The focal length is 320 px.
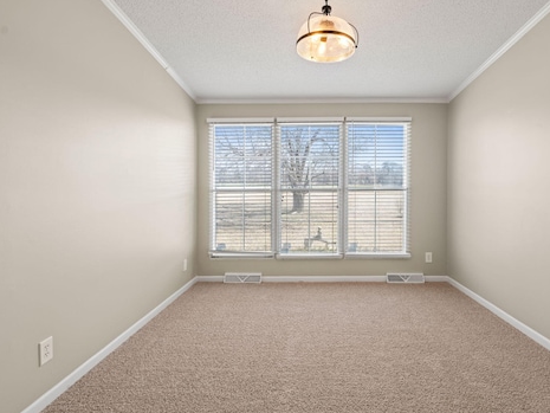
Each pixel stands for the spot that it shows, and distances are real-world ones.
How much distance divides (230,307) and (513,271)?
275 cm

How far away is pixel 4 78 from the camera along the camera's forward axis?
1.63 meters

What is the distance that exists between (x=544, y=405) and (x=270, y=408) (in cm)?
151

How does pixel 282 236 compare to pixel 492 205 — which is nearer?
pixel 492 205

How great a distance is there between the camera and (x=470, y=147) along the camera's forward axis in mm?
3487

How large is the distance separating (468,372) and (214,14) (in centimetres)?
309

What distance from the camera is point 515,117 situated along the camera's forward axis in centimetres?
259

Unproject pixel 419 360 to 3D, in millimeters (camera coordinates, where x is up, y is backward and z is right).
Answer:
(-1080, -2224, 1026)

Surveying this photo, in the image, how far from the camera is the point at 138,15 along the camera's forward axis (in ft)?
8.28

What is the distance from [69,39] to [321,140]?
2976 millimetres

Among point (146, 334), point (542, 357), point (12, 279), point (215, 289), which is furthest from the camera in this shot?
point (215, 289)

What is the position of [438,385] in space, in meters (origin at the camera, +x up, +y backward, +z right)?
(-1.09, -1.92, 1.00)

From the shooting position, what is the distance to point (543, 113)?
2.23m

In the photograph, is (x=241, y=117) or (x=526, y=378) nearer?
(x=526, y=378)

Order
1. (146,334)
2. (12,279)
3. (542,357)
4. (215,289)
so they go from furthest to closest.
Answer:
(215,289)
(146,334)
(542,357)
(12,279)

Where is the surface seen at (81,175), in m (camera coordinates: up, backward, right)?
(0.20, -2.18, -1.22)

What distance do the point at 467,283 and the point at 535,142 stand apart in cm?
191

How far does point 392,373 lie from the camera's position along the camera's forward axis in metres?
2.08

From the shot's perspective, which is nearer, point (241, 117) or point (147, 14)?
point (147, 14)

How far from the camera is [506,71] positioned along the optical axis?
2.69m

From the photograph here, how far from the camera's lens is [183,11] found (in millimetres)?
2413

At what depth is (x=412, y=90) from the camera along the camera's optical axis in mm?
3868

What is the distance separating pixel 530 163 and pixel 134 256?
3384 mm
